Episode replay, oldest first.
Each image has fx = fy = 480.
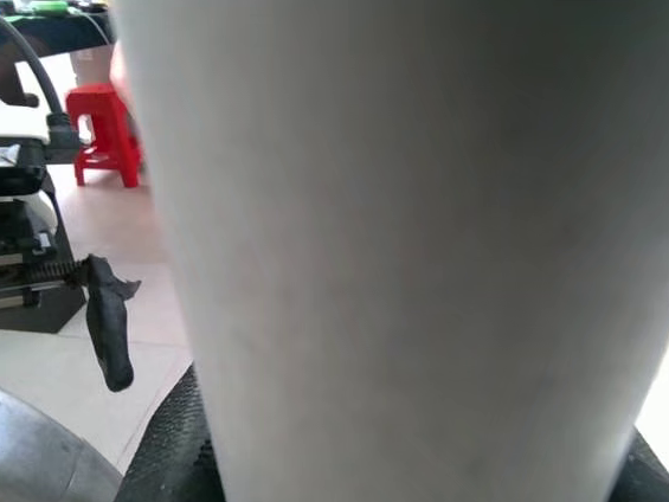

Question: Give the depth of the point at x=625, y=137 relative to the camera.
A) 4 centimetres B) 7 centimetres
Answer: A

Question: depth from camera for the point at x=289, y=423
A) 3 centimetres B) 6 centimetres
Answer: B

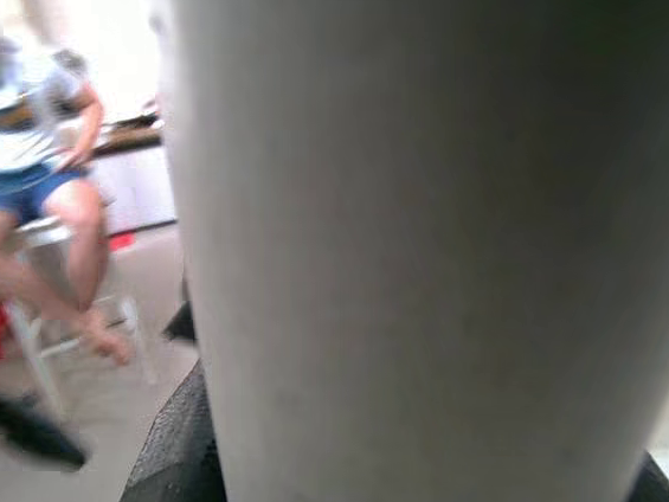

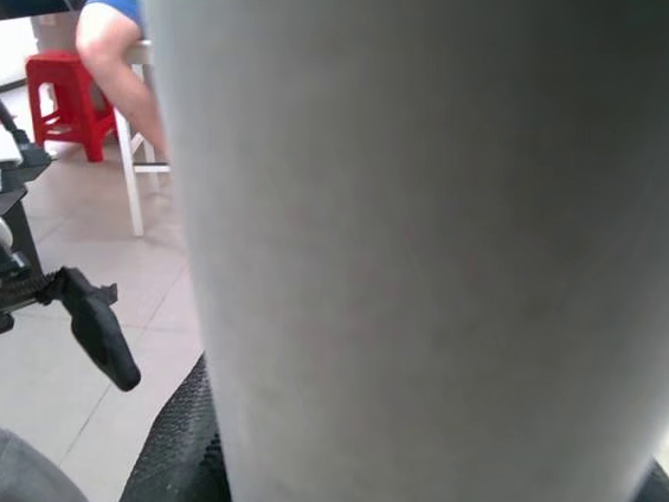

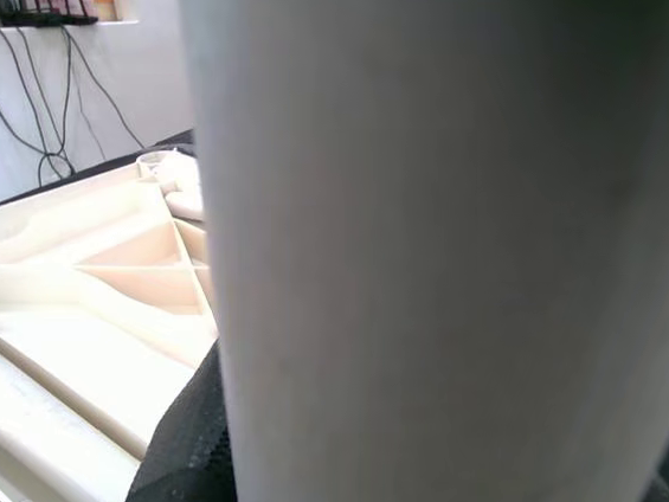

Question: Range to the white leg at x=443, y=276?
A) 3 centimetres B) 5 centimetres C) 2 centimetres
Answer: B

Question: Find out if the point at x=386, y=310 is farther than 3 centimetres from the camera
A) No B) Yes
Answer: B

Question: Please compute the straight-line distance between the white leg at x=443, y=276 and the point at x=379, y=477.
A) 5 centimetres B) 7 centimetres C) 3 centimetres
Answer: C

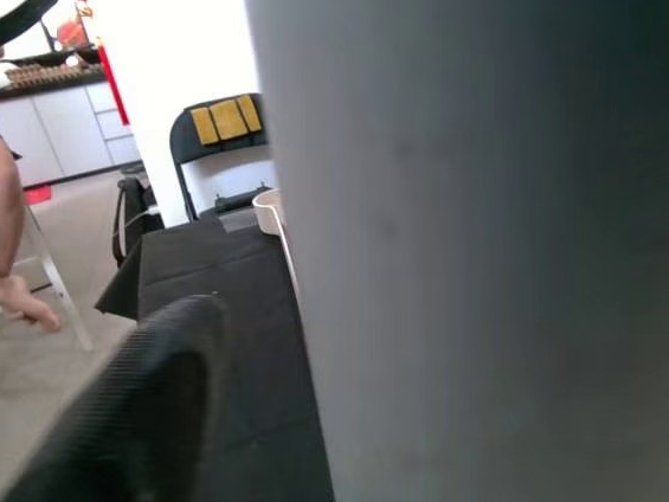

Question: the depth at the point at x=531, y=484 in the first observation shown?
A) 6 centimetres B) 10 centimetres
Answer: A

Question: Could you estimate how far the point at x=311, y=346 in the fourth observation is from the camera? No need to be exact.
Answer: 6 centimetres.

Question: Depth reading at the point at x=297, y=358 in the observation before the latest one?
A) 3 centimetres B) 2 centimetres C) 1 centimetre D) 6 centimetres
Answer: D

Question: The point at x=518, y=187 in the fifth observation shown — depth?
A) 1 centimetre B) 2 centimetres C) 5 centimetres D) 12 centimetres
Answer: C

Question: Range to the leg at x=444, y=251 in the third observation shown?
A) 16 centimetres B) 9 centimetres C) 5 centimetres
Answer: C

